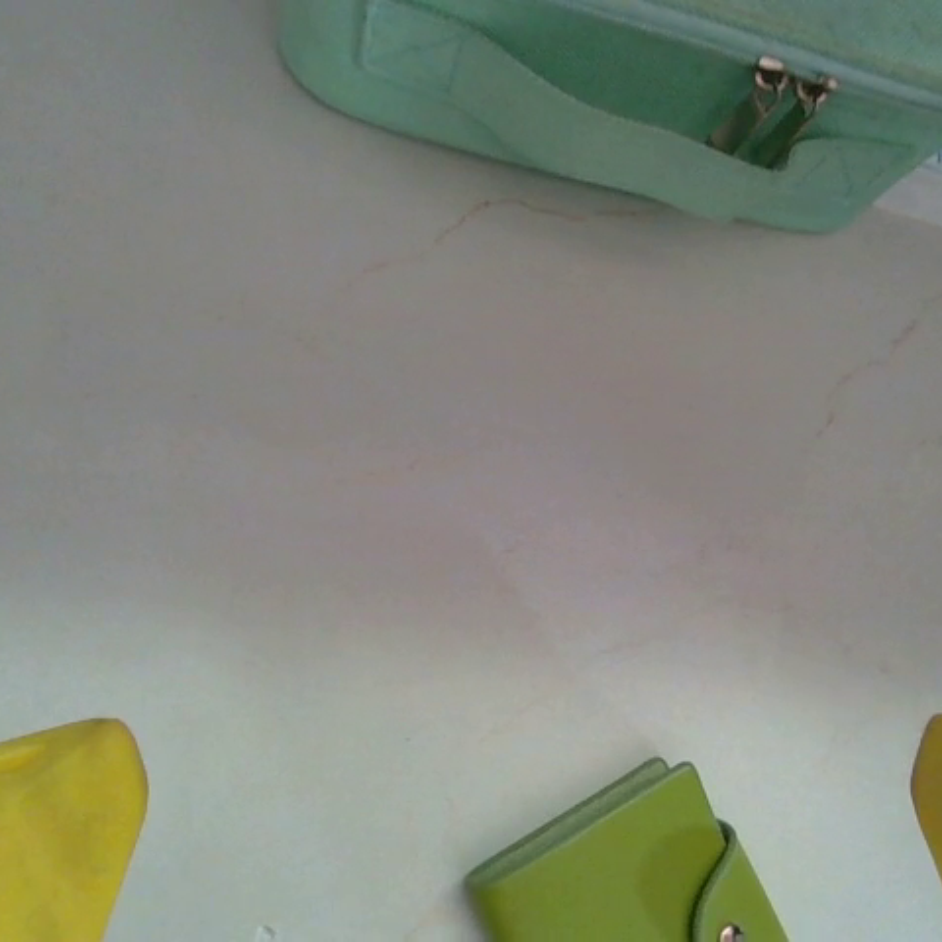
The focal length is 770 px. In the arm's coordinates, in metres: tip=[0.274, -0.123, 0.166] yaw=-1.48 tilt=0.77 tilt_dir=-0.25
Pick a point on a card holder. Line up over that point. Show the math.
Card holder: pixel (636, 864)
Going straight down, the gripper lands at: (376, 712)
Gap right in the picture ≈ 0.075 m
Gap up in the picture ≈ -0.045 m
Picture right, in the arm's axes = (cos(yaw), sin(yaw)) = (cos(-1.48), sin(-1.48)) = (0.091, -0.996)
Picture up, in the arm's axes = (-sin(yaw), cos(yaw)) = (0.996, 0.091)
Move = gap right × picture right + gap up × picture up = 0.075 × (0.091, -0.996) + (-0.045) × (0.996, 0.091) = (-0.038, -0.079) m
New position = tip + move = (0.274, -0.123) + (-0.038, -0.079) = (0.236, -0.202) m
Length of the move = √((-0.038)² + (-0.079)²) = 0.088 m
Already lined up (within 0.02 m)? 0.088 ≥ 0.02, so no
